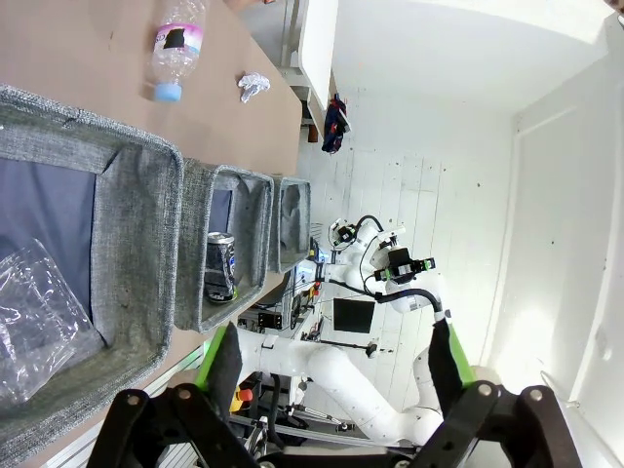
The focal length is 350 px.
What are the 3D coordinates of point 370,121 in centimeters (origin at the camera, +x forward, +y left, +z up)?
(377.7, -62.3, 132.1)

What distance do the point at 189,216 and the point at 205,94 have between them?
22.6 cm

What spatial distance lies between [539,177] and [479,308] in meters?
1.632

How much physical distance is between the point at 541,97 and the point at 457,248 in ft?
6.138

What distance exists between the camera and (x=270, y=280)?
101.1 cm

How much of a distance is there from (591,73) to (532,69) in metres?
0.535

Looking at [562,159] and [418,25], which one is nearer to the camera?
[418,25]

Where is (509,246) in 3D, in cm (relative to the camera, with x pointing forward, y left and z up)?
(353.8, -216.3, -7.5)

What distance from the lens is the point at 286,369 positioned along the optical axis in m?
0.949

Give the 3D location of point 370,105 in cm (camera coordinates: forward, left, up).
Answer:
(376.3, -62.8, 150.7)

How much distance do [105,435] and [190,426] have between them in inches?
0.99

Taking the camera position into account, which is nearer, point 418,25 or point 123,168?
point 123,168

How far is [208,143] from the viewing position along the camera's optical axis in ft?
1.778

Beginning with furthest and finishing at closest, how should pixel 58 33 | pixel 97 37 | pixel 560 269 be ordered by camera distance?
pixel 560 269, pixel 97 37, pixel 58 33

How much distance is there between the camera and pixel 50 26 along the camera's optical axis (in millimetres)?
197

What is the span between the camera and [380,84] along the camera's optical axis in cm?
350.9

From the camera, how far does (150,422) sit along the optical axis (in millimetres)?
89

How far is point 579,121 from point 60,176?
3.099 m

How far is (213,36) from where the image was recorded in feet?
1.578

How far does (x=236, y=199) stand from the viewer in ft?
2.167

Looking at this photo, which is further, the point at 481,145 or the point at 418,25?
the point at 481,145

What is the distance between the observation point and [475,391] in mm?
94

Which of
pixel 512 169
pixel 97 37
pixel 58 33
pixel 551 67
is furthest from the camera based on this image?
pixel 512 169
